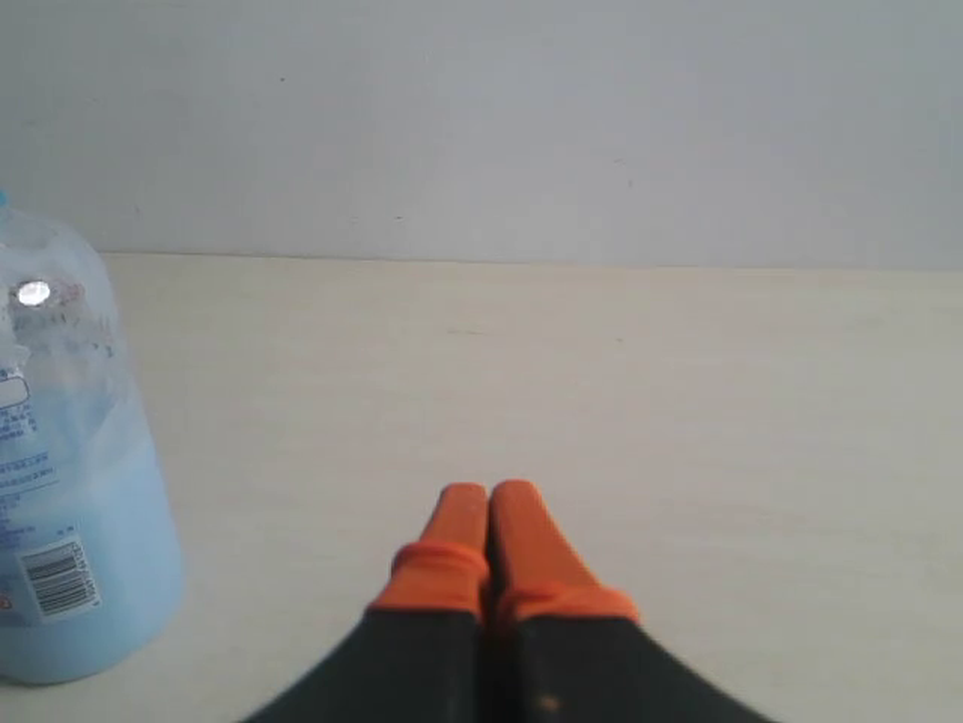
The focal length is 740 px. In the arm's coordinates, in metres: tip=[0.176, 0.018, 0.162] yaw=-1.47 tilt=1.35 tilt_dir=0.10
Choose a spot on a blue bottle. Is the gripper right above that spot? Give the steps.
Blue bottle: at (68, 496)
Going straight down, the gripper lands: below the image
Error right in the image ≈ -0.150 m
Error up in the image ≈ 0.118 m
Image right, in the arm's axes = (cos(yaw), sin(yaw)) = (cos(-1.47), sin(-1.47)) = (0.101, -0.995)
Image up, in the arm's axes = (-sin(yaw), cos(yaw)) = (0.995, 0.101)
Move = error right × image right + error up × image up = -0.150 × (0.101, -0.995) + 0.118 × (0.995, 0.101) = (0.102, 0.161) m
Target = tip + move = (0.176, 0.018) + (0.102, 0.161) = (0.278, 0.179) m
Length of the move = √(0.102² + 0.161²) = 0.191 m
Lined up (within 0.02 m)? 0.191 ≥ 0.02, so no
